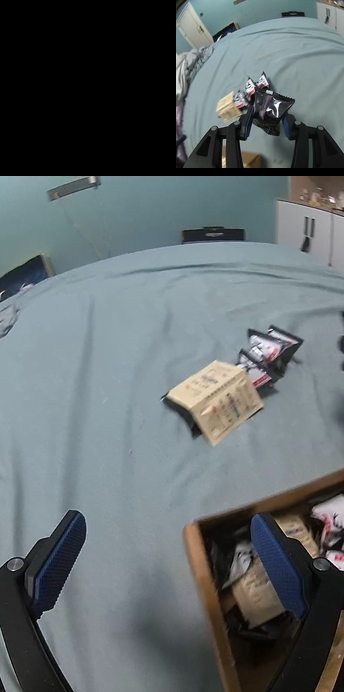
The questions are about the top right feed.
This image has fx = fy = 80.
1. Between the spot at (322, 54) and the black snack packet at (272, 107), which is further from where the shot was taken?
the spot at (322, 54)
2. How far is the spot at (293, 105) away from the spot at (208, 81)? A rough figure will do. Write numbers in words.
fifteen inches
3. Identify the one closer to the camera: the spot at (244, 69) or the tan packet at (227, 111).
the tan packet at (227, 111)
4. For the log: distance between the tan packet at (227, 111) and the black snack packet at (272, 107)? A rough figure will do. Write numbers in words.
six inches
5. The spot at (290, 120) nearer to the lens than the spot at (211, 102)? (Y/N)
Y
